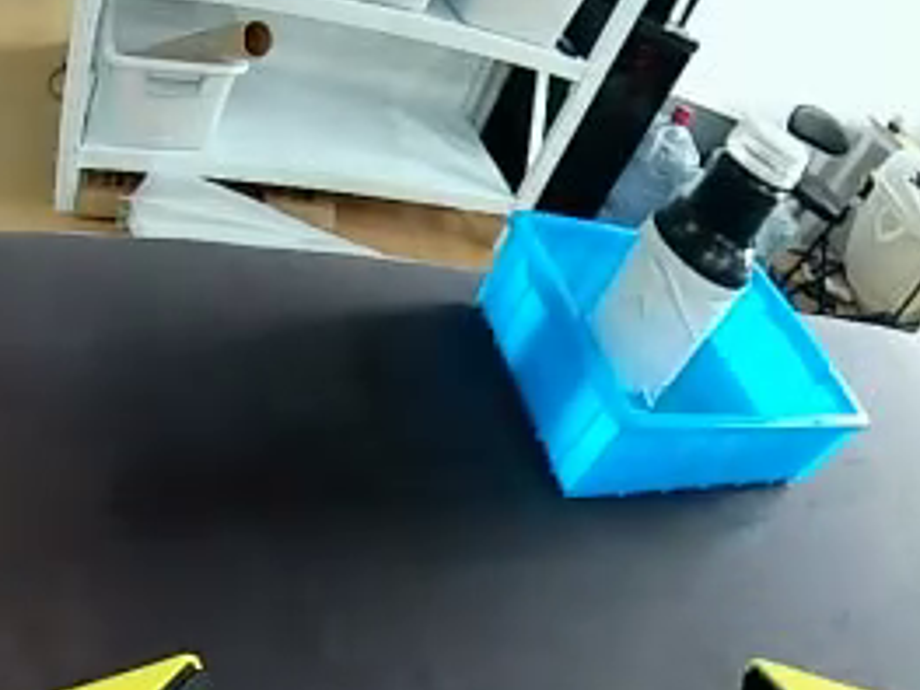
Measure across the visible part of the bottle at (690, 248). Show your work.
Actual size ≈ 5.9 cm
Endpoints: (651, 221), (743, 286)
Size in the image = √((743 − 651)² + (286 − 221)²) = 113 px
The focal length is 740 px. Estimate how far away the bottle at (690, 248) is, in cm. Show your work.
Distance = focal length × actual size ÷ size in the image = 740 × 5.9 ÷ 113 = 38.6 cm
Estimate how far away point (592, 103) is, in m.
1.77
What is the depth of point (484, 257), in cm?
188.7
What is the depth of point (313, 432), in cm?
35.8
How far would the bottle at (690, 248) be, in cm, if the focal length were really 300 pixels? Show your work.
Distance = focal length × actual size ÷ size in the image = 300 × 5.9 ÷ 113 = 15.7 cm
